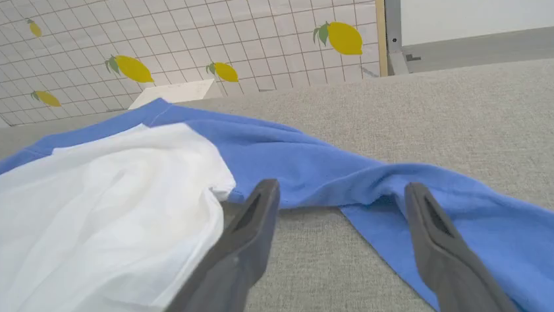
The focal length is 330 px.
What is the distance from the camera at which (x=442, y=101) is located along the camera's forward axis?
0.281 m

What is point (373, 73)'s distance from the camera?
842mm

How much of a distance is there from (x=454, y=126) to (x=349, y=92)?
0.119 metres

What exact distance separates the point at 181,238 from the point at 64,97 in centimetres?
108.1

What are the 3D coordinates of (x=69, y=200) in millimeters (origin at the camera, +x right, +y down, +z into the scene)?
(-156, 34, 273)

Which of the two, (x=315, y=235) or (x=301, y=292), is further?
(x=315, y=235)

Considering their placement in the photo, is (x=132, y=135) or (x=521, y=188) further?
(x=132, y=135)

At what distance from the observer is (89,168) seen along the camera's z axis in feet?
0.963

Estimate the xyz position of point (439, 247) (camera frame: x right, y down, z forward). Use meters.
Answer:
(0.041, 0.023, 0.077)

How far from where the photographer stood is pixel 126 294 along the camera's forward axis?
0.624 feet

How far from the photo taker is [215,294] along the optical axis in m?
0.071

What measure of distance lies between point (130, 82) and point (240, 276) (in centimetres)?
104.6

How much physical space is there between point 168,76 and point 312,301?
0.910 meters

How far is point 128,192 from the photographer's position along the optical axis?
0.864 ft

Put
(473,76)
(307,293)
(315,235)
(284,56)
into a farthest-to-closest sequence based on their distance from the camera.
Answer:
1. (284,56)
2. (473,76)
3. (315,235)
4. (307,293)

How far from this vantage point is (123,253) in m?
0.216

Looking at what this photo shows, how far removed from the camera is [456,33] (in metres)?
0.912

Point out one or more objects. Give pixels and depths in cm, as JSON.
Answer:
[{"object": "sleeve", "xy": [501, 246], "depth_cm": 16.0}, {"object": "lemon-patterned tiled wall", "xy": [172, 3], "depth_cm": 82.9}]
